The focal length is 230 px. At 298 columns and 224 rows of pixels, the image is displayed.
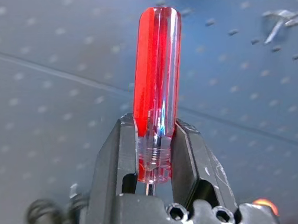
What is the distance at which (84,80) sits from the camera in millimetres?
206

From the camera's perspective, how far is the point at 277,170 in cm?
25.9

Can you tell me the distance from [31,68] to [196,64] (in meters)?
0.147

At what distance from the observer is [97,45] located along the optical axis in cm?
20.3

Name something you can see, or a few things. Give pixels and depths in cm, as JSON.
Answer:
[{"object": "slim red-handled screwdriver", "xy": [157, 87], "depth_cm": 11.4}]

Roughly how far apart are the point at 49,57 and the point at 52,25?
2.7 centimetres

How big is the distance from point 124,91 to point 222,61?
9.6cm

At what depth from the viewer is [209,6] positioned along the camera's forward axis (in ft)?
0.683

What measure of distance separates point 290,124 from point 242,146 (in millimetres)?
55

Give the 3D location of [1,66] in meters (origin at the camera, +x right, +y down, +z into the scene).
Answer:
(-0.124, -0.039, 0.192)

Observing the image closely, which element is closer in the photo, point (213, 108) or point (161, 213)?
point (161, 213)

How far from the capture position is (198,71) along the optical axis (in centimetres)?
22.1

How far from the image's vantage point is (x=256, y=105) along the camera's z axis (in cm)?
23.9

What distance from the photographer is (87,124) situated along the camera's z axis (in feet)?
0.707

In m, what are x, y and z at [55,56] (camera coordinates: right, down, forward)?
(-0.081, -0.048, 0.199)

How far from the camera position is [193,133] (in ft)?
0.345
